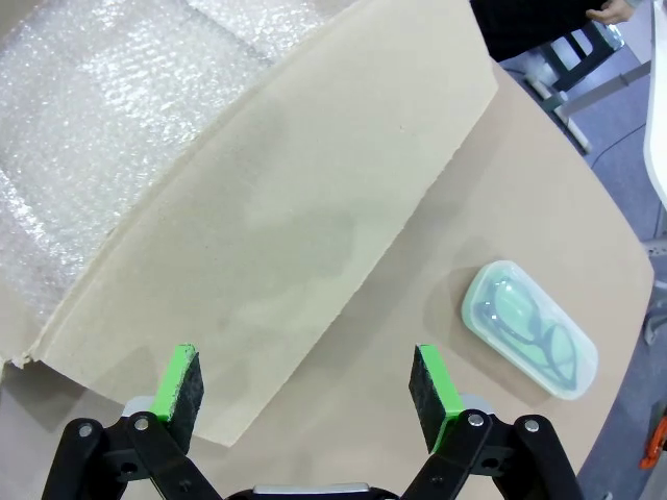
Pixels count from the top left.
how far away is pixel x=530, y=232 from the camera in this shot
30.8 centimetres
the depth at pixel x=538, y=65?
159.2 centimetres
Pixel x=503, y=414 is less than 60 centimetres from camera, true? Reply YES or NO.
YES
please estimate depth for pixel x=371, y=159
20.9 centimetres
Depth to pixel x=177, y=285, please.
15.4 centimetres
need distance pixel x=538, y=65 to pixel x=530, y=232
184.9 centimetres
